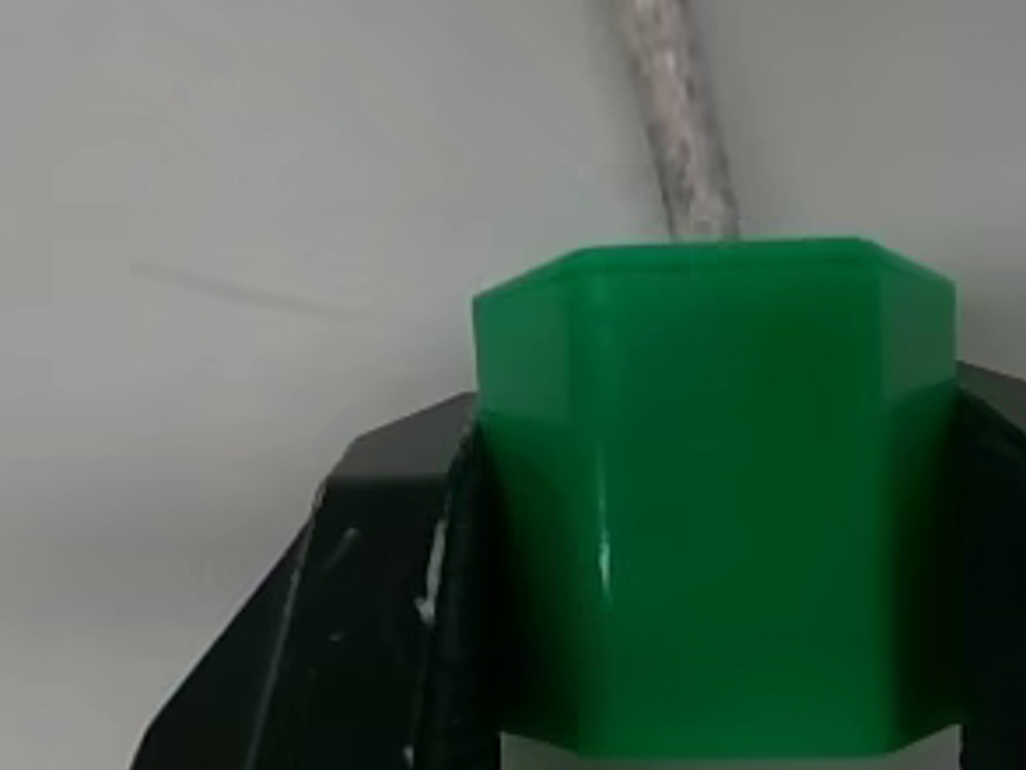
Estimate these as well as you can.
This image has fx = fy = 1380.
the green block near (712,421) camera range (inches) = 3.0
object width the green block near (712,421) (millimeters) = 27
